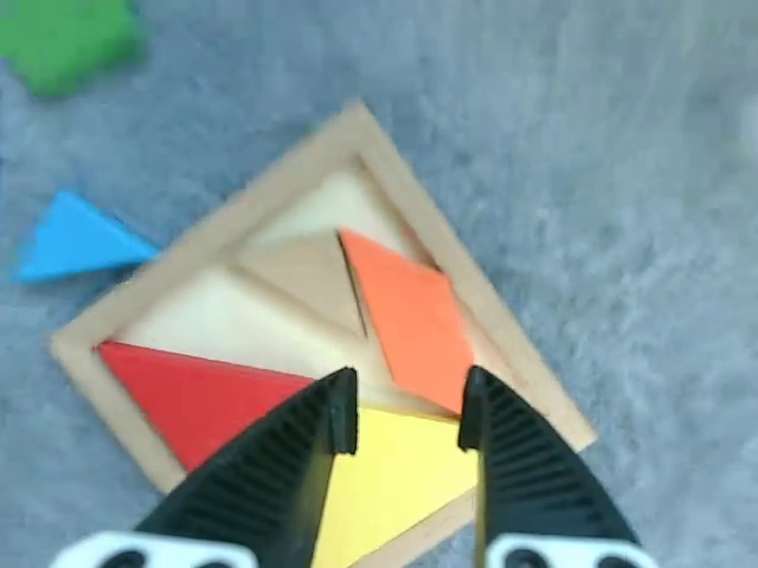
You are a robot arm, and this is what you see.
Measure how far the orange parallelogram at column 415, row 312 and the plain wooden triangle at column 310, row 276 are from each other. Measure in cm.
Straight line: 3.4 cm.

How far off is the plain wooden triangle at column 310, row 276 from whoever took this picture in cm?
Its depth is about 16.3 cm.

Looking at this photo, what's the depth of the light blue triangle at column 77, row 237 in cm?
It's about 16.0 cm away.

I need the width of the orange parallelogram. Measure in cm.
Around 2.6 cm, I'd say.

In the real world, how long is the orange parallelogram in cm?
5.1 cm or so.

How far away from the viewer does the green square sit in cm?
About 15.4 cm.

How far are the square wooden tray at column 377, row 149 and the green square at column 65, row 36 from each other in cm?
That's roughly 9.6 cm.

